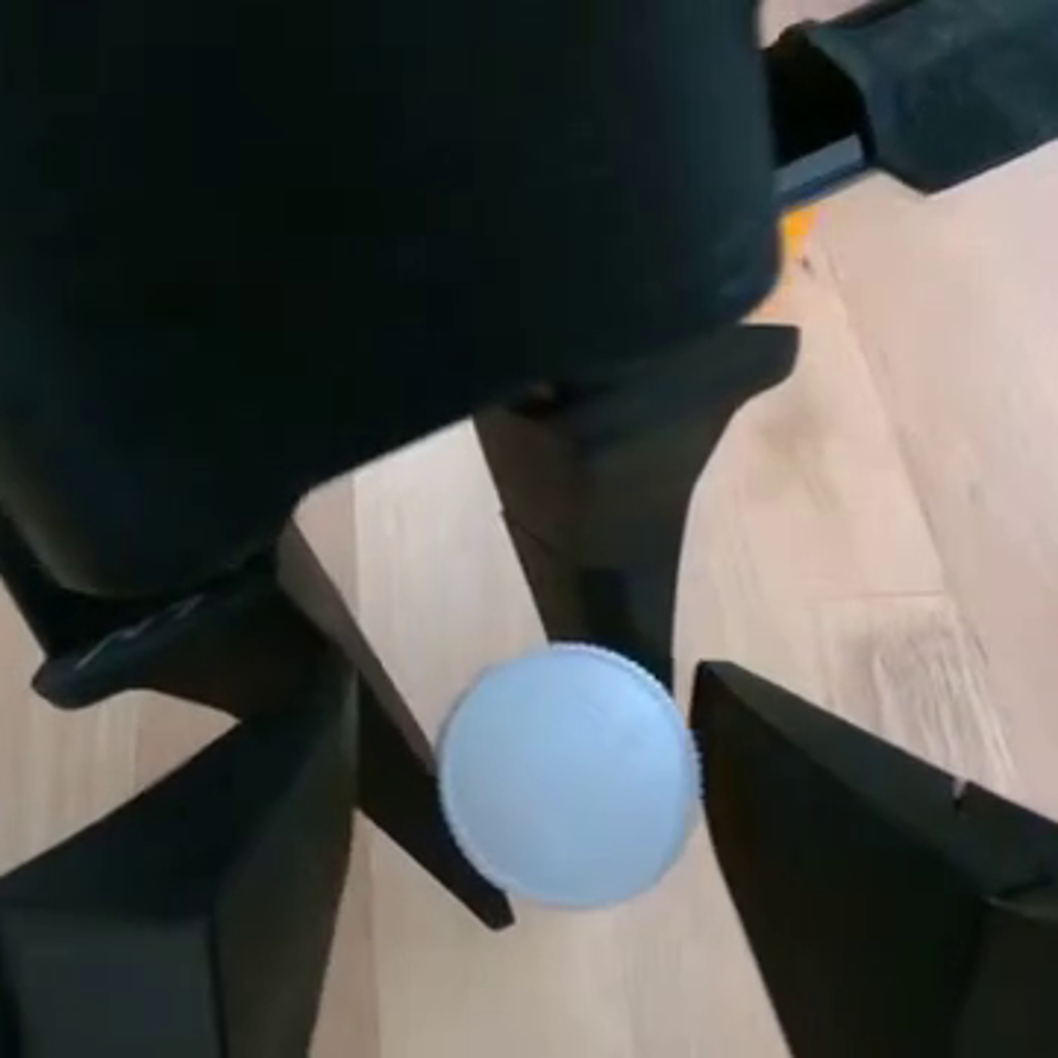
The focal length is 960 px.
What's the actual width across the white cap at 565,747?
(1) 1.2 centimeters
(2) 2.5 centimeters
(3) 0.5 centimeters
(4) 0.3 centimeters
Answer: 2
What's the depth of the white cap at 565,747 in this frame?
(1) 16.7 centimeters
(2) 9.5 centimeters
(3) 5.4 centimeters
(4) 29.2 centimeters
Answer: 2
